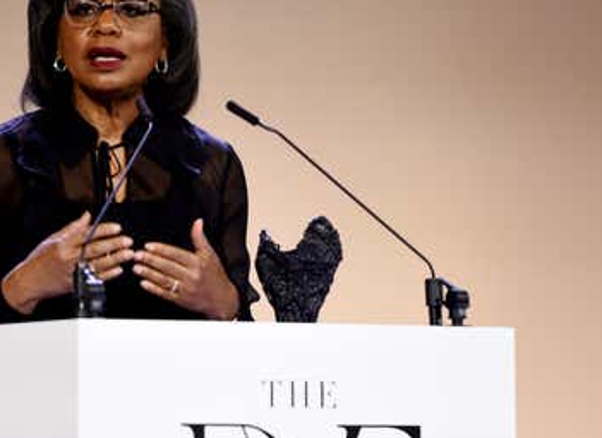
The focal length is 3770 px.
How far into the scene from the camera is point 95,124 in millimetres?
6271

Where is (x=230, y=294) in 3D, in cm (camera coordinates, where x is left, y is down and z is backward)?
(11, 12, -607)

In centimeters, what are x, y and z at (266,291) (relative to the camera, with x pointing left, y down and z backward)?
(5, 11, -589)

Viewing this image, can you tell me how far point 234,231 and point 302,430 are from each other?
4.93 feet

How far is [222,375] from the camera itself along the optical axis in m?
4.81

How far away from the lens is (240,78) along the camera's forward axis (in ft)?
32.7

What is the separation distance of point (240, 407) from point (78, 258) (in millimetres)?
918

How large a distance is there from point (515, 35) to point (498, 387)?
530 cm

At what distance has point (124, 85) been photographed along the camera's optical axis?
6.27 m

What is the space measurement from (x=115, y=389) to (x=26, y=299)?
44.7 inches

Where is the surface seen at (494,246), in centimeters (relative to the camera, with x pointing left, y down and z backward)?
(-53, 7, -1027)

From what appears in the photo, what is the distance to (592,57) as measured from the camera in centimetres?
1054

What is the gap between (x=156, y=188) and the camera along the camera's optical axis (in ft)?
20.4

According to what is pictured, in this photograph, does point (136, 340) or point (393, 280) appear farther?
point (393, 280)

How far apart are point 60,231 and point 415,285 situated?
425 centimetres

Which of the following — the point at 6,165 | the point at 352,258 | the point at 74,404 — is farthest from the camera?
the point at 352,258

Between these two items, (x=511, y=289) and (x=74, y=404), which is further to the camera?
(x=511, y=289)

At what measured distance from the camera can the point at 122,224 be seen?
241 inches

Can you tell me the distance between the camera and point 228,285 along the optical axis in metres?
6.08

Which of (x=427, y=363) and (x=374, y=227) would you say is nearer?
(x=427, y=363)

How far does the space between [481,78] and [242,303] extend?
4249mm

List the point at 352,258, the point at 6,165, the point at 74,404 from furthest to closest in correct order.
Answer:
1. the point at 352,258
2. the point at 6,165
3. the point at 74,404

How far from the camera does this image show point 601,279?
10410mm
